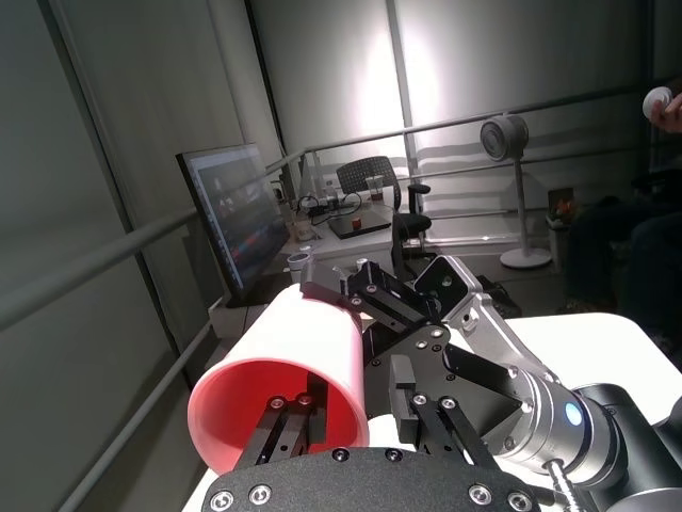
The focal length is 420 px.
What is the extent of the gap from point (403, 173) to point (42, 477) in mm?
2796

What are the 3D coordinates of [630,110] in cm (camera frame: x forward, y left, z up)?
(263.8, -186.9, 92.4)

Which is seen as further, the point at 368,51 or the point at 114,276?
the point at 368,51

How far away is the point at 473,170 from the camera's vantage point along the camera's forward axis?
3054 millimetres

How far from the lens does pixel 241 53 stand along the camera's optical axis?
2.700 metres

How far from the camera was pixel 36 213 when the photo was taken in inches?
37.55

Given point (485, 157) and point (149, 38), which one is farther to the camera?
point (485, 157)

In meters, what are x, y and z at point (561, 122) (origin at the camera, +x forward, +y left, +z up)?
(2.767, -1.494, 0.889)

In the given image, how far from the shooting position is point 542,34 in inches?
102.82

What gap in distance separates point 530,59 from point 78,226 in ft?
9.098

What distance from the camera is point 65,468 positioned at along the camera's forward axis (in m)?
0.907

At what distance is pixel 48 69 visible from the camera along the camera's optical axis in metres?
1.058

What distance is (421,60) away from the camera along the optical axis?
285.4 cm

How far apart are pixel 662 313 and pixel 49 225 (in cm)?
194.2

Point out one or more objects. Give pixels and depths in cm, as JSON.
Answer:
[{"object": "cup", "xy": [298, 352], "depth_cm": 14.4}]

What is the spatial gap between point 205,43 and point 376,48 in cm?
126.7

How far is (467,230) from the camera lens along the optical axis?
323.5cm

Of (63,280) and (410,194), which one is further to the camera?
(410,194)
